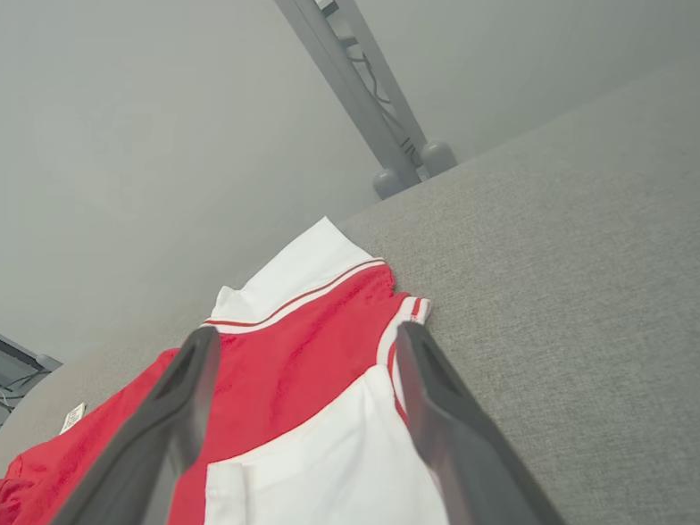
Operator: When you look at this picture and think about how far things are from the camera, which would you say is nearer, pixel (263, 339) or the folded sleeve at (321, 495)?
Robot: From the camera's viewpoint, the closer of pixel (263, 339) and the folded sleeve at (321, 495) is the folded sleeve at (321, 495).
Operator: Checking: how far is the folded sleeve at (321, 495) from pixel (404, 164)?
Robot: Straight-line distance, the folded sleeve at (321, 495) to pixel (404, 164): 49.3 cm.
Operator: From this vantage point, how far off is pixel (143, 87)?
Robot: The image puts pixel (143, 87) at a depth of 53.4 cm.
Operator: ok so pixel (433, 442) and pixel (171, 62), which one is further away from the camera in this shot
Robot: Between pixel (171, 62) and pixel (433, 442), the one that lies farther from the camera is pixel (171, 62).
